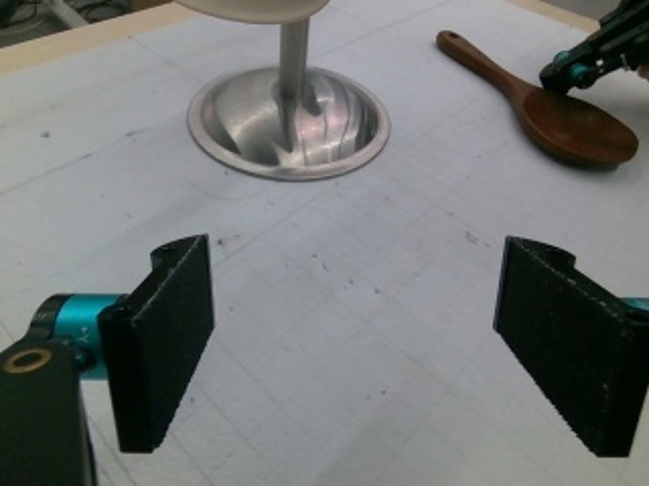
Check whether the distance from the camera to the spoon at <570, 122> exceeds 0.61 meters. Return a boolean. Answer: false
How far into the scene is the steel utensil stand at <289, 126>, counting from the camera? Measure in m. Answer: 0.309 meters
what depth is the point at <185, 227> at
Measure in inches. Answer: 9.7 inches
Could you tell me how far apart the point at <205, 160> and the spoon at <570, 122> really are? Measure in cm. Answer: 27.9 centimeters
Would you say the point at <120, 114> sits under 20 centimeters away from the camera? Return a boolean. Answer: false
